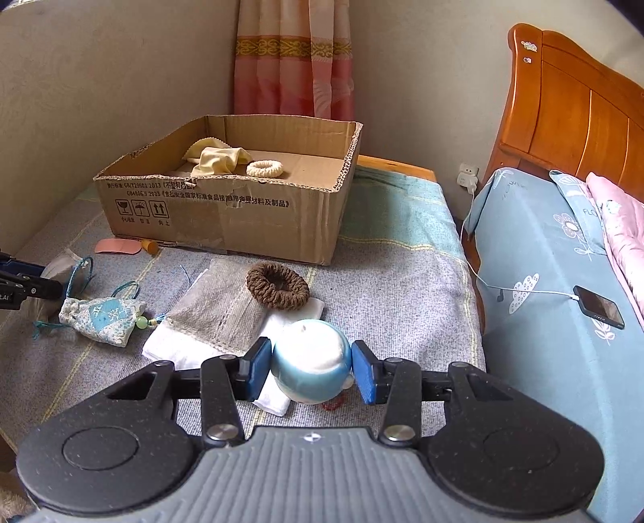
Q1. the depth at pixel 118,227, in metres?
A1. Approximately 0.279 metres

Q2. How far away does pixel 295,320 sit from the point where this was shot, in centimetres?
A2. Approximately 21.8 centimetres

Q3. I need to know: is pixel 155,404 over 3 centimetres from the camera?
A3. Yes

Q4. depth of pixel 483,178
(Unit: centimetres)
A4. Approximately 104.6 centimetres

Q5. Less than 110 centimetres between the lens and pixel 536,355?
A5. Yes

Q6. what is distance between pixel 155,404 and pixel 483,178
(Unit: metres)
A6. Approximately 1.307 metres

